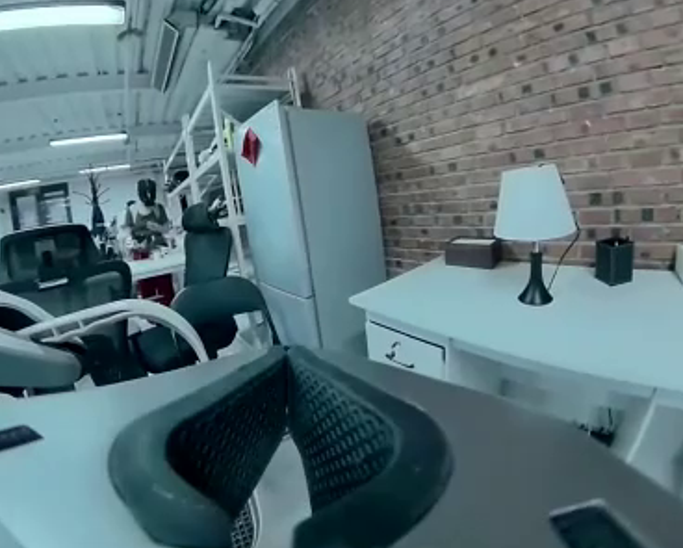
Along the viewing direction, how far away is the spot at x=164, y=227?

around 2340 millimetres

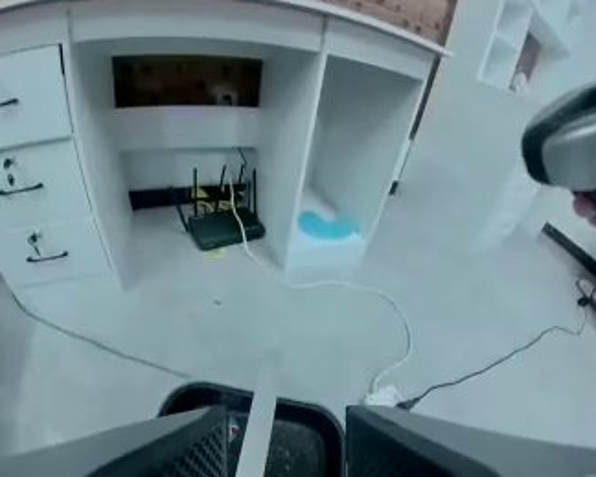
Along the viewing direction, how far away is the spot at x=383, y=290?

around 945 millimetres

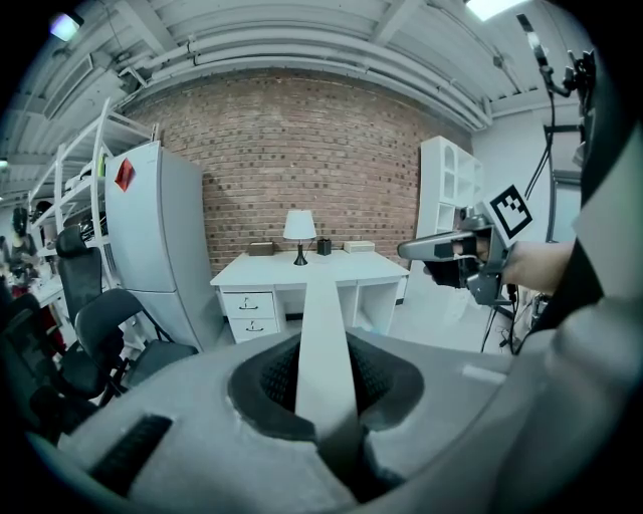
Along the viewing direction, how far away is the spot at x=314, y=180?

around 1252 millimetres

